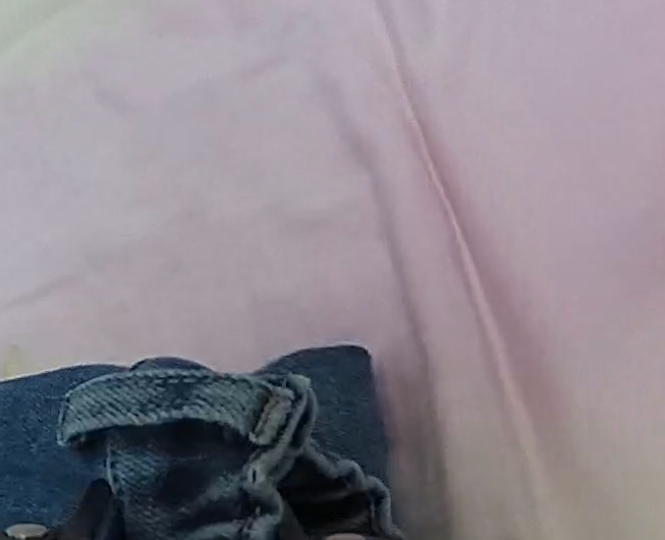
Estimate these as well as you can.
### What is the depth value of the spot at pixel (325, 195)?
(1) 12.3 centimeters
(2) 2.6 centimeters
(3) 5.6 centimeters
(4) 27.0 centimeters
4

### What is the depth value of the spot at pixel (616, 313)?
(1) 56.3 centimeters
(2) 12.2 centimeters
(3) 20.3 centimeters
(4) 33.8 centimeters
3

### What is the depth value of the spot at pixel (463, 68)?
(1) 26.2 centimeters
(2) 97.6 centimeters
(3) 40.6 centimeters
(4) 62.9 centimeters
1

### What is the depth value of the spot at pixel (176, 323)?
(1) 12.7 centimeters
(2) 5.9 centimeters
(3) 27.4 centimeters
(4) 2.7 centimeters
3

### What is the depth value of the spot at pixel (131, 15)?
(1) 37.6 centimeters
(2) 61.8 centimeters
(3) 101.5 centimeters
1

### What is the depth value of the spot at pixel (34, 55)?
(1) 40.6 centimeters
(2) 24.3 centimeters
1

